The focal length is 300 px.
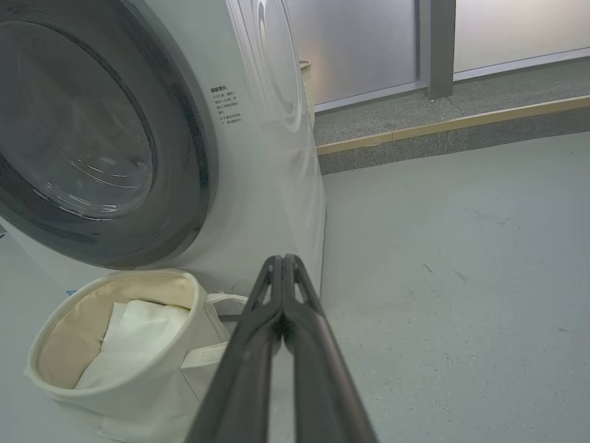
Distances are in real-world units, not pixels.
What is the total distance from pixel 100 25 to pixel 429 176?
32.98 inches

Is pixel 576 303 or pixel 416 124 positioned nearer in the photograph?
pixel 576 303

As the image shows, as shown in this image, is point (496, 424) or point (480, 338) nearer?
point (496, 424)

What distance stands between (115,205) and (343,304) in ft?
1.54

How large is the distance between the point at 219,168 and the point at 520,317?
0.55 meters

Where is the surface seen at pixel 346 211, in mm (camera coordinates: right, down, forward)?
(143, -29, 854)

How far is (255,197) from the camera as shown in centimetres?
43.6

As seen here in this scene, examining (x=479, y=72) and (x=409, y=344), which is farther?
(x=479, y=72)

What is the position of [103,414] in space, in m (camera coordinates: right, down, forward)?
(-0.269, 0.271, 0.408)

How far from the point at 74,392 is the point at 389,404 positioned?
444 millimetres

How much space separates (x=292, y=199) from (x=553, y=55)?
1.13 meters

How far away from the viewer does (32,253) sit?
59.1 cm

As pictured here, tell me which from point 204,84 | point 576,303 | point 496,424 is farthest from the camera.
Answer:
point 576,303

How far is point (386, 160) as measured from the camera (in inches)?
38.83

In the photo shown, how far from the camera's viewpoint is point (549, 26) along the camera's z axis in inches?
37.72

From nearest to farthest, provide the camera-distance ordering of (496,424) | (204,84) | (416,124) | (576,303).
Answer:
(204,84)
(496,424)
(576,303)
(416,124)

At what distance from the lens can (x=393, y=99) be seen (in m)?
1.09

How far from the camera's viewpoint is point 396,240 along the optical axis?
0.73 metres

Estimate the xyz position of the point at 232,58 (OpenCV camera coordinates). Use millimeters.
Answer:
(-70, -179, 328)

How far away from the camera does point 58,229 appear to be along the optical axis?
0.50 meters

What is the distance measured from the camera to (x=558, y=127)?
87.6 centimetres

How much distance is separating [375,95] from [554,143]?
56.2 centimetres

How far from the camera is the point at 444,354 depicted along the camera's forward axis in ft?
1.68
